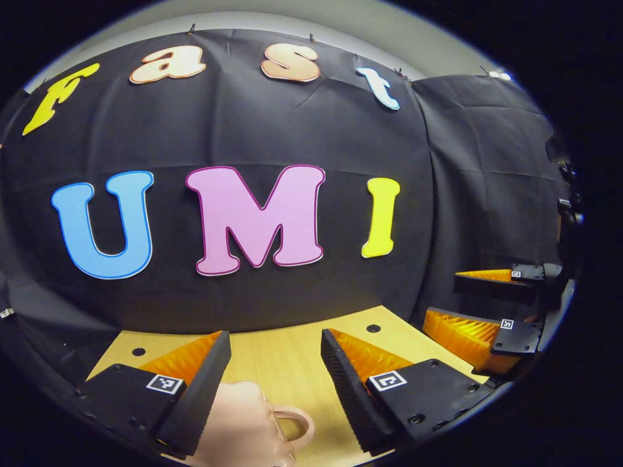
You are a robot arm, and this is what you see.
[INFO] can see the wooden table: Yes.
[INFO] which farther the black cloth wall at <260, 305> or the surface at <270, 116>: The black cloth wall at <260, 305>.
